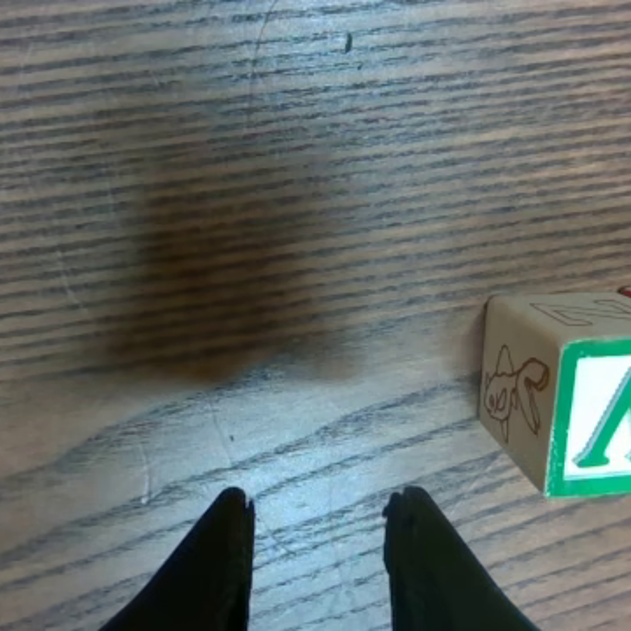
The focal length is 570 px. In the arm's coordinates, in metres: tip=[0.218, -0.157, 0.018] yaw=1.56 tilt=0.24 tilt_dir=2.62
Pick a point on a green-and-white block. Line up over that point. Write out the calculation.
Green-and-white block: at (602, 367)
Where the gripper would land: (293, 437)
Gap right in the picture ≈ 0.049 m
Gap up in the picture ≈ 0.026 m
Picture right, in the arm's axes = (cos(yaw), sin(yaw)) = (cos(1.56), sin(1.56)) = (0.011, 1.000)
Picture up, in the arm's axes = (-sin(yaw), cos(yaw)) = (-1.000, 0.011)
Move = gap right * picture right + gap up * picture up = 0.049 * (0.011, 1.000) + 0.026 * (-1.000, 0.011) = (-0.025, 0.049) m
Target = tip + move = (0.218, -0.157) + (-0.025, 0.049) = (0.193, -0.108) m
Length of the move = sqrt((-0.025)^2 + 0.049^2) = 0.055 m
Lined up to begin with (within 0.02 m)? 0.055 >= 0.02, so no
